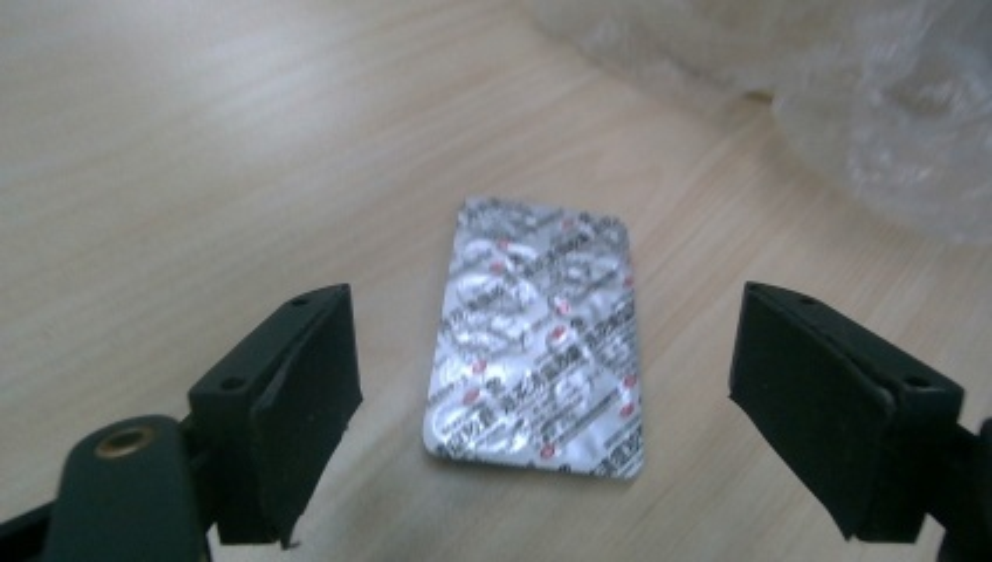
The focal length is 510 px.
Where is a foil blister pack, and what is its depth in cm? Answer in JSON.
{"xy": [539, 340], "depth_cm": 14.6}
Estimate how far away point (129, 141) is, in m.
0.178
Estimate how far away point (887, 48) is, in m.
0.174
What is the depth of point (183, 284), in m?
0.152
